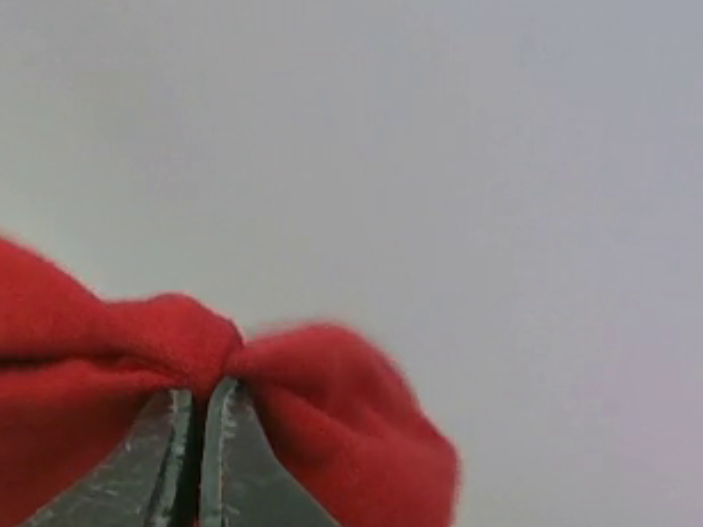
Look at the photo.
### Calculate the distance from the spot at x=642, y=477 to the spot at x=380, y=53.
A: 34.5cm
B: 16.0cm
A

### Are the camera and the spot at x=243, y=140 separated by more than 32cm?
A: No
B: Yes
B

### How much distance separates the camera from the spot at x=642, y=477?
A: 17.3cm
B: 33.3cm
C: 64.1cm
C

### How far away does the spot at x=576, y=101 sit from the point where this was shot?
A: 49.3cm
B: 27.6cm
A

